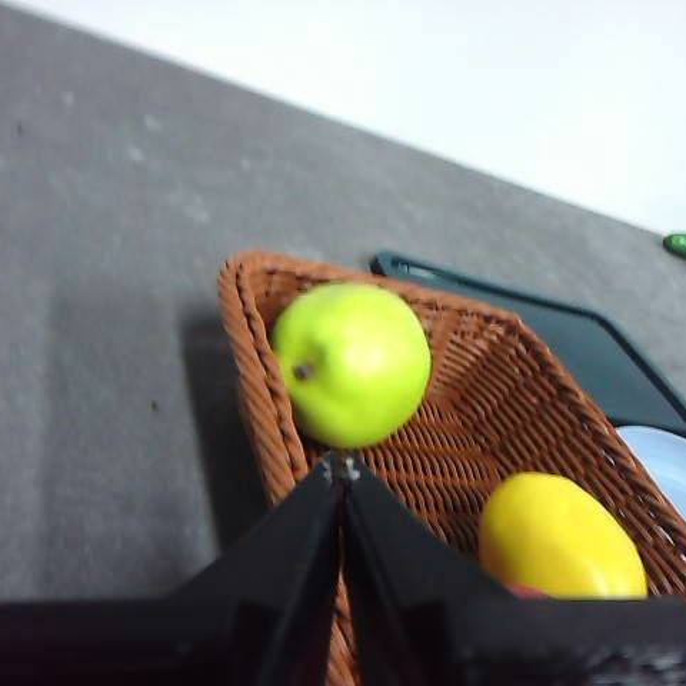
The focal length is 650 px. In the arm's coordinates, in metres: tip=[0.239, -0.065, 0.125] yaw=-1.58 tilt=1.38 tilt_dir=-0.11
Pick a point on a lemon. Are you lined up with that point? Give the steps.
Lemon: pixel (559, 538)
Spot straight below the gripper: below the image
Error right in the image: about 0.113 m
Error up in the image: about 0.065 m
Image right, in the arm's axes = (cos(yaw), sin(yaw)) = (cos(-1.58), sin(-1.58)) = (-0.009, -1.000)
Image up, in the arm's axes = (-sin(yaw), cos(yaw)) = (1.000, -0.009)
Move = error right * image right + error up * image up = 0.113 * (-0.009, -1.000) + 0.065 * (1.000, -0.009) = (0.064, -0.114) m
Target = tip + move = (0.239, -0.065) + (0.064, -0.114) = (0.303, -0.179) m
Distance to move = sqrt(0.064^2 + (-0.114)^2) = 0.131 m
Lined up (within 0.02 m)? 0.131 >= 0.02, so no
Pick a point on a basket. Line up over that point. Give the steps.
Basket: pixel (473, 415)
Spot straight below the gripper: below the image
Error right in the image: about 0.131 m
Error up in the image: about 0.197 m
Image right, in the arm's axes = (cos(yaw), sin(yaw)) = (cos(-1.58), sin(-1.58)) = (-0.009, -1.000)
Image up, in the arm's axes = (-sin(yaw), cos(yaw)) = (1.000, -0.009)
Move = error right * image right + error up * image up = 0.131 * (-0.009, -1.000) + 0.197 * (1.000, -0.009) = (0.196, -0.133) m
Target = tip + move = (0.239, -0.065) + (0.196, -0.133) = (0.435, -0.198) m
Distance to move = sqrt(0.196^2 + (-0.133)^2) = 0.237 m
Already lined up (within 0.02 m)? 0.237 >= 0.02, so no
